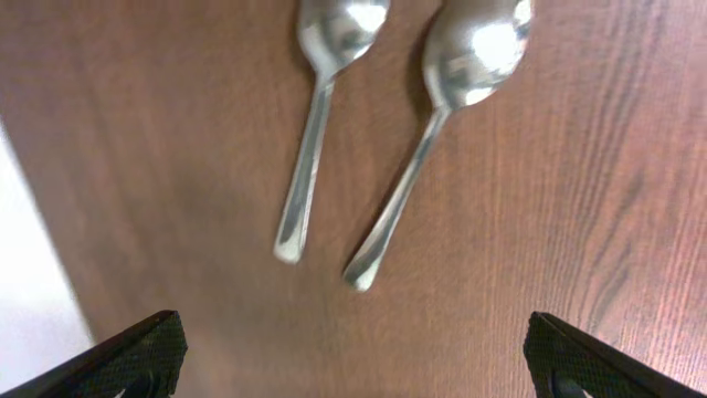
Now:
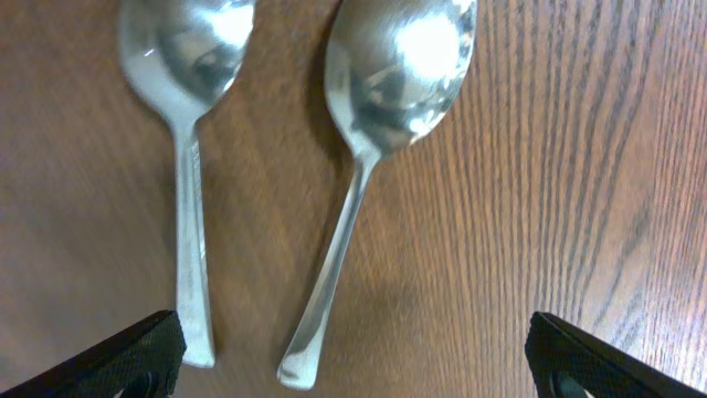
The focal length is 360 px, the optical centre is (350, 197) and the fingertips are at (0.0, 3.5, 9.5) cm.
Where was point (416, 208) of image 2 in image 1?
[470, 156]
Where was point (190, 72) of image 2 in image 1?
[335, 42]
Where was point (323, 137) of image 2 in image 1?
[413, 96]
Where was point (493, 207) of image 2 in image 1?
[525, 161]
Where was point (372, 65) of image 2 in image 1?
[457, 49]
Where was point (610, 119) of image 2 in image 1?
[616, 106]
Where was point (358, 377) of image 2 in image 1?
[404, 287]
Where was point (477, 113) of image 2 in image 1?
[523, 90]
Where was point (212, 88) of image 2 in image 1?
[347, 55]
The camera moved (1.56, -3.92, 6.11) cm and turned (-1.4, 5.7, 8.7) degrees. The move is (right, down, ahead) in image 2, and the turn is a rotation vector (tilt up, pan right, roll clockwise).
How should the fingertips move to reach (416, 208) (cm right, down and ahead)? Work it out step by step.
Match in image 1: (470, 156)
Lens distortion: small
Without the rotation = (470, 156) rotated by (1.4, -5.7, -8.7) degrees = (424, 134)
Disparity in y = 134 - 208 = -74 px
Pixels from centre = 134 - 197 = -63 px
Depth = (focal length * move down - pixels from centre * move ahead) / disparity = (360 * (-3.92) - (-63) * 6.11) / (-74) = (-1411.2 - (-384.93)) / (-74) = -1026.27 / (-74) = 13.9 cm
Right of the camera = (x - centre x) * depth / focal length = (416 - 350) * 13.9 / 360 = 2.5 cm
Down from the camera = (y - centre y) * depth / focal length = (208 - 197) * 13.9 / 360 = 0.4 cm
From the fingertips = (right, down, depth) - fingertips = (2.5, 0.4, 13.9) - (0.0, 3.5, 9.5) = (2.5, -3.1, 4.4) cm
Between the fingers? no
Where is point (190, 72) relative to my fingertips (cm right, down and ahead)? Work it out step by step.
Match in image 1: (335, 42)
Lens distortion: small
Without the rotation = (335, 42) rotated by (1.4, -5.7, -8.7) degrees = (274, 36)
Disparity in x = 274 - 190 = 84 px
Pixels from centre = 274 - 350 = -76 px
Depth = (focal length * move right - pixels from centre * move ahead) / disparity = (360 * 1.56 - (-76) * 6.11) / 84 = (561.6 - (-464.36)) / 84 = 1025.96 / 84 = 12.2 cm
Right of the camera = (x - centre x) * depth / focal length = (190 - 350) * 12.2 / 360 = -5.4 cm
Down from the camera = (y - centre y) * depth / focal length = (72 - 197) * 12.2 / 360 = -4.2 cm
From the fingertips = (right, down, depth) - fingertips = (-5.4, -4.2, 12.2) - (0.0, 3.5, 9.5) = (-5.4, -7.7, 2.7) cm
Between the fingers? no
